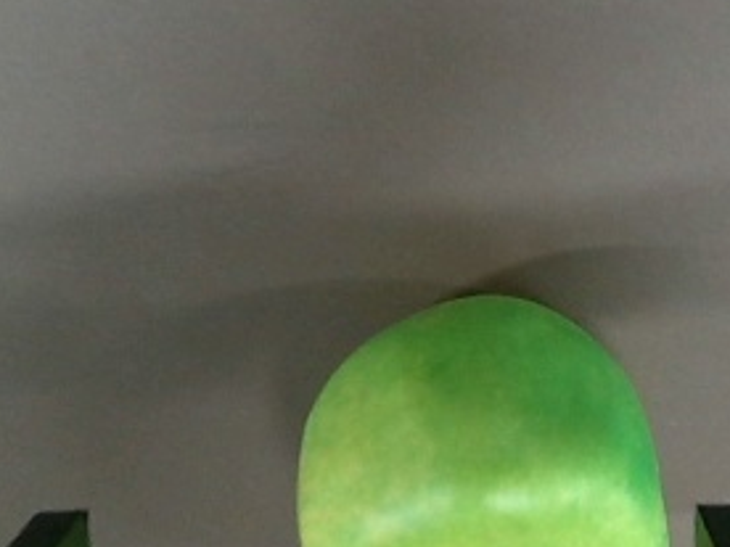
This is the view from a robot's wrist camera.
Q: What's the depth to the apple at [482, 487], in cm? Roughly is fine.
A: About 20 cm
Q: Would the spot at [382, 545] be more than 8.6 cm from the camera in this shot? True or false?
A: True
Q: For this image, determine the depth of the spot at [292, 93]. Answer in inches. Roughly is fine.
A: About 9 in
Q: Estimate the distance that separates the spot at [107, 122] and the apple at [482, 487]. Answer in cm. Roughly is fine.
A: About 12 cm
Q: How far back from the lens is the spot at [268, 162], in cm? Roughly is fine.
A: About 24 cm
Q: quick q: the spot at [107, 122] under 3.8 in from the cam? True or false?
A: False
